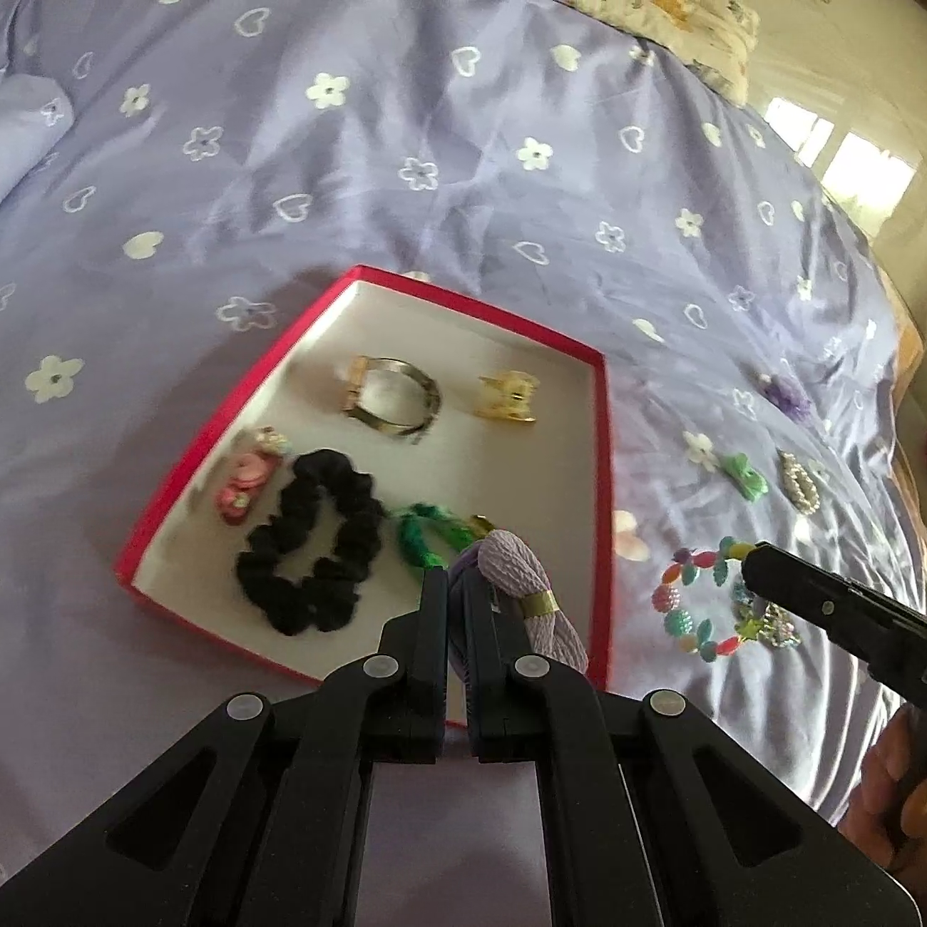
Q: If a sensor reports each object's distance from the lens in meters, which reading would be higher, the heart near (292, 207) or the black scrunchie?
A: the heart
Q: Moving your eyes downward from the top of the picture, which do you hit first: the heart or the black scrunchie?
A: the heart
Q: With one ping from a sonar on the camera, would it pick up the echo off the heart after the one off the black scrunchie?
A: yes
